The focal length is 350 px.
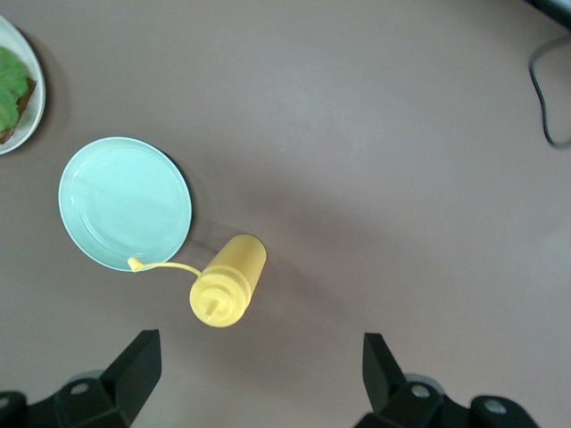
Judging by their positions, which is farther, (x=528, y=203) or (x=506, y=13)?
(x=528, y=203)

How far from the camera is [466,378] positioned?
547 mm

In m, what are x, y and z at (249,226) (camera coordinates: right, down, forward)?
(-0.057, 0.017, 0.517)

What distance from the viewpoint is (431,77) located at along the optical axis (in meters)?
0.462

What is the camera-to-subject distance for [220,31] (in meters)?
0.466

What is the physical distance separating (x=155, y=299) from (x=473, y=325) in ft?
1.639

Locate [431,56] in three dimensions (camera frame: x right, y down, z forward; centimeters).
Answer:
(19.2, -21.2, 45.7)

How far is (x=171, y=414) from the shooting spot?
0.592 metres

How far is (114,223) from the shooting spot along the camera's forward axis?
1.714 feet

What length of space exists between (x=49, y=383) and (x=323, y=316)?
0.492 m

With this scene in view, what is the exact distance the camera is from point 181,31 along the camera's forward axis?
18.45 inches

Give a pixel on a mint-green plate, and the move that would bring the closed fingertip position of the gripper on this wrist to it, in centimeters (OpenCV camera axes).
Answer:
[126,213], offset (-23.3, -6.3, 35.5)

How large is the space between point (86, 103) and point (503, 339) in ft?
2.363

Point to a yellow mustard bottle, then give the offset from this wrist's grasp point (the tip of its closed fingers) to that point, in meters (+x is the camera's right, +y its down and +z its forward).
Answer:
(227, 283), offset (-0.053, 0.012, 0.199)

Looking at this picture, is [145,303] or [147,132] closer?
[147,132]

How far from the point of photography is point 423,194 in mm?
493

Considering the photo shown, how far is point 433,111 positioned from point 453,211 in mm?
145

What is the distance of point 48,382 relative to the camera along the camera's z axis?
0.594m

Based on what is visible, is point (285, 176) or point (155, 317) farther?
point (155, 317)
